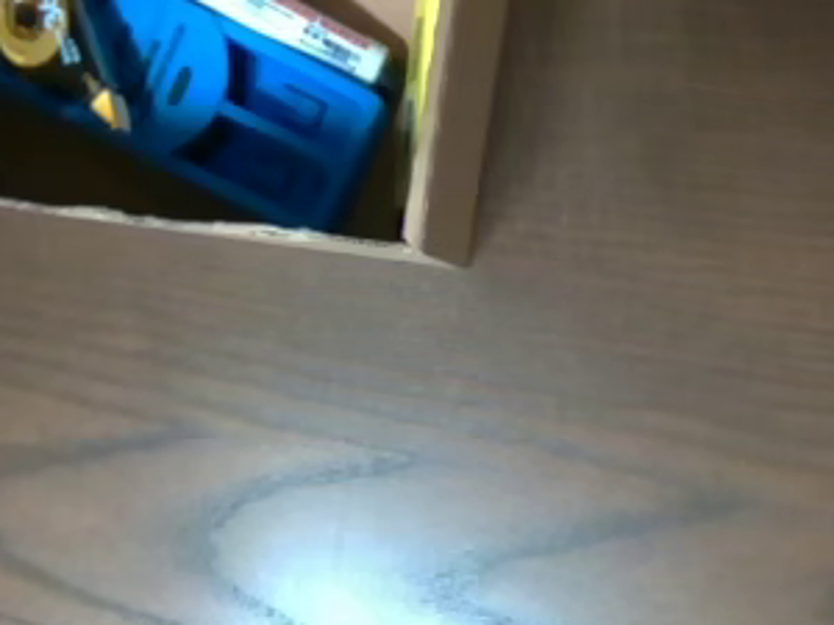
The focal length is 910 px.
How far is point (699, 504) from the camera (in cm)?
31.1
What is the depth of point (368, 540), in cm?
32.5
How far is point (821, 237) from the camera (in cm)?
29.8
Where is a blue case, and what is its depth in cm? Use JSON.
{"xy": [259, 123], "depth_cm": 28.8}
